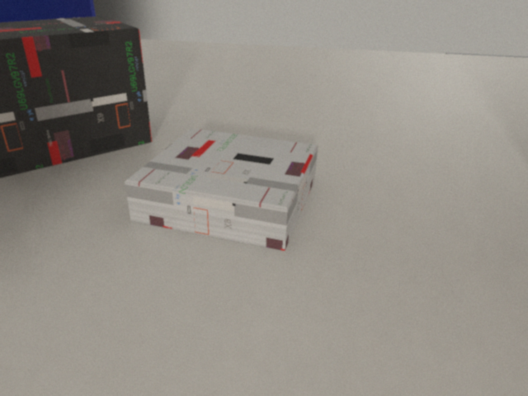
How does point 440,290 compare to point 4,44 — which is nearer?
point 440,290

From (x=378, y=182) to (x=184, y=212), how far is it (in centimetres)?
12.6

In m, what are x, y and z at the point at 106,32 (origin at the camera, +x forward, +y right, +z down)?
(0.267, -0.097, -0.102)

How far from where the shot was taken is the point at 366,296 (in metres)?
0.18

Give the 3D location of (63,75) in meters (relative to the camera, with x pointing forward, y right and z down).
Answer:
(0.262, -0.122, -0.074)

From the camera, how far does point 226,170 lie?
0.742ft

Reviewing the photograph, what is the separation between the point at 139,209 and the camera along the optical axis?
220 mm

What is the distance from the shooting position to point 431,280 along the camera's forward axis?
0.628 feet

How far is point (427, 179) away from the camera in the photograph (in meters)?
0.28

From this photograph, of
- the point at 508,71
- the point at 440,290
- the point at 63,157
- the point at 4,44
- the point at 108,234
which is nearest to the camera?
the point at 440,290

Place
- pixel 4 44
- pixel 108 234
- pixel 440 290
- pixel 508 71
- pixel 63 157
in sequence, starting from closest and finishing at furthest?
pixel 440 290, pixel 108 234, pixel 4 44, pixel 63 157, pixel 508 71

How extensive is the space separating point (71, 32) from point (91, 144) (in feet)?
0.23

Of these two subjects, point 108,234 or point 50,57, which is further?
point 50,57

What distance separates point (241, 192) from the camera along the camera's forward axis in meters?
0.21

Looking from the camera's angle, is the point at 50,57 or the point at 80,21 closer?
the point at 50,57

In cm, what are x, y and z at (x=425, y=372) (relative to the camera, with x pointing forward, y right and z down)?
(15.0, 5.6, 6.0)

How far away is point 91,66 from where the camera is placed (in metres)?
0.27

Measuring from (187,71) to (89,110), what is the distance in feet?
0.79

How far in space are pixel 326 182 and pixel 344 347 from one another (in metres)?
0.13

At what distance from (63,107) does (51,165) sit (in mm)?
39

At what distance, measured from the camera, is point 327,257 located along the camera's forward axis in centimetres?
20.4

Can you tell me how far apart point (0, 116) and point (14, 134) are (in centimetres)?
1.3

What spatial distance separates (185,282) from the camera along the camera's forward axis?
0.19 meters
